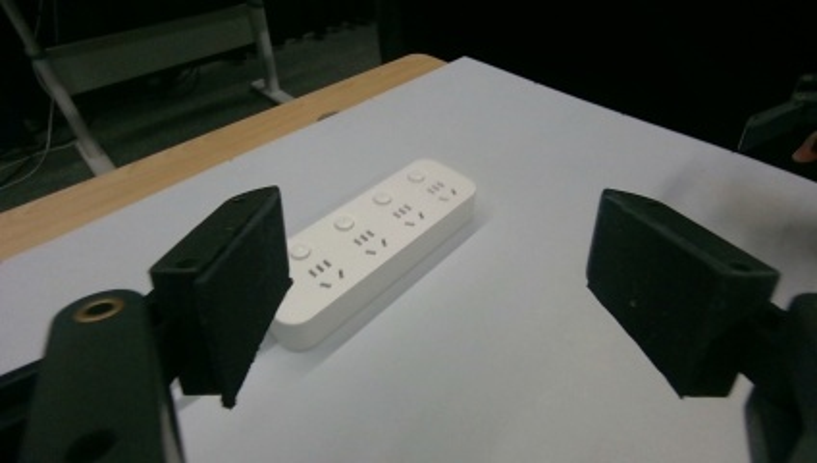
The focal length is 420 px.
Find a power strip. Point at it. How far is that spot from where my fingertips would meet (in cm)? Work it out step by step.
Where the fingertips would meet: pixel (427, 213), depth ≈ 10.8 cm
Power strip: pixel (376, 247), depth ≈ 31.2 cm
Forward = object depth - fingertip depth = 31.2 - 10.8 = 20.4 cm
Right of the fingertips ≈ -2.9 cm
Down from the fingertips ≈ 1.7 cm
Straight-line distance = √(forward² + right² + down²) = √(20.4² + (-2.9)² + 1.7²) = 20.7 cm
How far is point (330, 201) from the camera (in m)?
0.395
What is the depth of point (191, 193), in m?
0.402
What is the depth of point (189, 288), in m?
0.069
